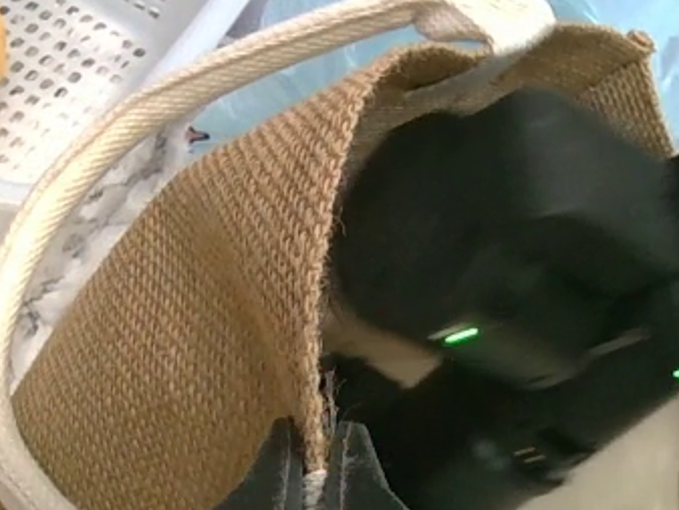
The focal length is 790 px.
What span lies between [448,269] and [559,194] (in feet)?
0.09

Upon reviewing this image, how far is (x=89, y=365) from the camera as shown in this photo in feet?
0.56

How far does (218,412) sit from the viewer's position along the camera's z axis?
0.15 metres

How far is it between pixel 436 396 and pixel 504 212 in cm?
6.9

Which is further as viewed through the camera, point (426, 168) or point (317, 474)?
point (426, 168)

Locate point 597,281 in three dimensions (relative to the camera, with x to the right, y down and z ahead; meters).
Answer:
(0.059, 0.006, 0.178)

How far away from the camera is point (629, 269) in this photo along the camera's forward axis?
175 millimetres

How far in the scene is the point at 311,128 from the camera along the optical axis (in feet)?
0.49

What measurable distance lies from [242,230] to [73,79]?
1.306 ft

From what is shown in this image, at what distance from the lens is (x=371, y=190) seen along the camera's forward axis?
18.8 centimetres

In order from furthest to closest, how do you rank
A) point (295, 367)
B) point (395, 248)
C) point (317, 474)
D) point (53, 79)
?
point (53, 79) → point (395, 248) → point (295, 367) → point (317, 474)

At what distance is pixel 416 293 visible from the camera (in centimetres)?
17.2

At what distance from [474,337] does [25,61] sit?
1.346 feet

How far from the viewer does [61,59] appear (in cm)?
50.5

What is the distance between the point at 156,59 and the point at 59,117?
8.4cm

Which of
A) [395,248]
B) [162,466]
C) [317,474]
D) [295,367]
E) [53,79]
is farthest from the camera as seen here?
[53,79]

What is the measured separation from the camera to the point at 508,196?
6.41 inches

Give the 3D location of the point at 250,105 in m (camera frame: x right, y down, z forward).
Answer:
(-0.049, -0.082, 0.451)

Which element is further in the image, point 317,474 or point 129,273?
point 129,273

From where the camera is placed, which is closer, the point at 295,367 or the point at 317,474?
the point at 317,474

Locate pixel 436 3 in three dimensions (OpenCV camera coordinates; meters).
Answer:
(0.020, -0.052, 0.169)

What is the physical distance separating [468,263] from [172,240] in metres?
0.06

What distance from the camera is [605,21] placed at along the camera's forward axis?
416 mm
